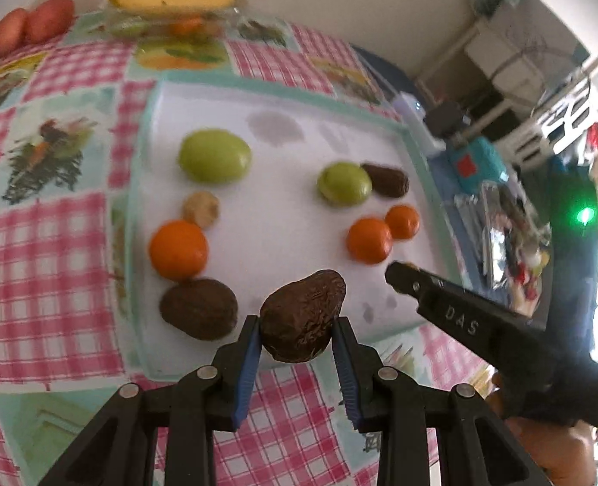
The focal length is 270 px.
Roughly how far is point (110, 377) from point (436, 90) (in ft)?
2.595

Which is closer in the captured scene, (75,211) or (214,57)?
(75,211)

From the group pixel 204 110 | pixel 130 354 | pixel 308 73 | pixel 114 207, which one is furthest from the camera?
pixel 308 73

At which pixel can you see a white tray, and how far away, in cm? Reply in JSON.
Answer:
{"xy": [291, 96], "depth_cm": 23.5}

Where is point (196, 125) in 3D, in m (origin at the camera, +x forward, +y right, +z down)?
(0.197, -0.086, -0.101)

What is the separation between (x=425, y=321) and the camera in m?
0.228

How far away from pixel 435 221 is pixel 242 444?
287 millimetres

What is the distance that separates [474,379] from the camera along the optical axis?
246 millimetres

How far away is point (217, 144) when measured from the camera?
158 mm

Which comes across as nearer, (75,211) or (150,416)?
(150,416)

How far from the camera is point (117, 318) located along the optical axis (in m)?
0.129

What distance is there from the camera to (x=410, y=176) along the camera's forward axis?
0.997 ft

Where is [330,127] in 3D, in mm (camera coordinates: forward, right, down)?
(271, 35, -127)

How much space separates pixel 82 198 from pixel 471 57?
2.423 ft

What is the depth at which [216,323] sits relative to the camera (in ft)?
0.425

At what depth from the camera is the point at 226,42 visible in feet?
0.882

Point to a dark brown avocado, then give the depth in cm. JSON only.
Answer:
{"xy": [302, 320], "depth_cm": 11.0}

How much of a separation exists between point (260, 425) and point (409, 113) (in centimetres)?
44.6

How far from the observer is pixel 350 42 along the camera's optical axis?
0.441 meters
